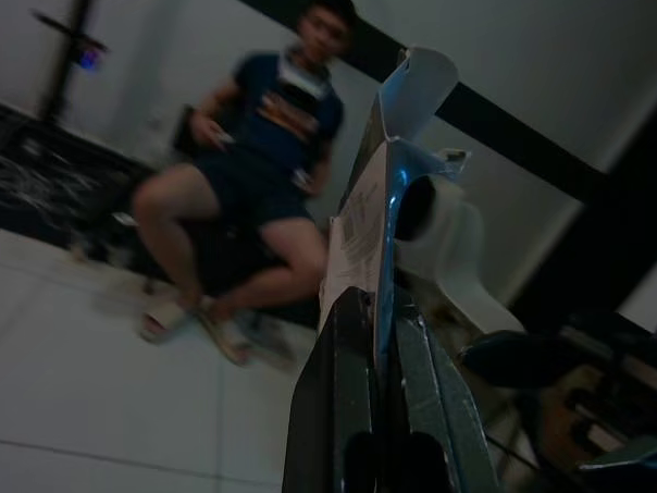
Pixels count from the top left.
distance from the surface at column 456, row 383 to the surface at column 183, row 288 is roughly 1311 millimeters
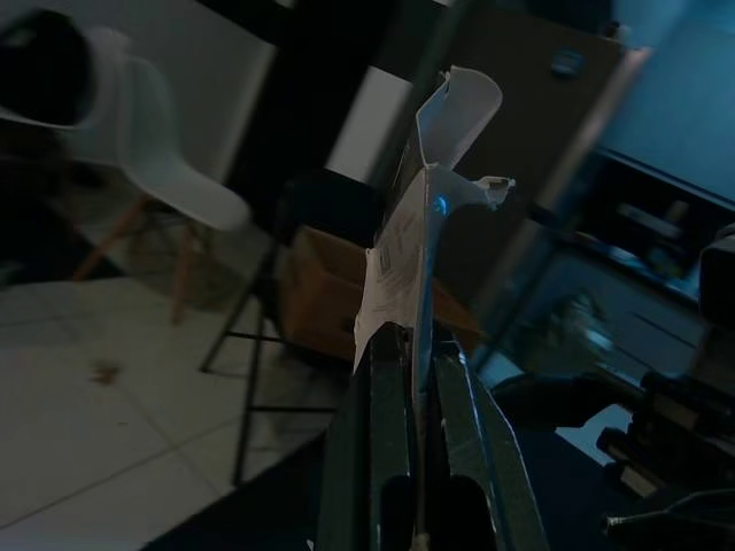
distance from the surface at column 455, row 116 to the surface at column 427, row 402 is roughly 80 millimeters
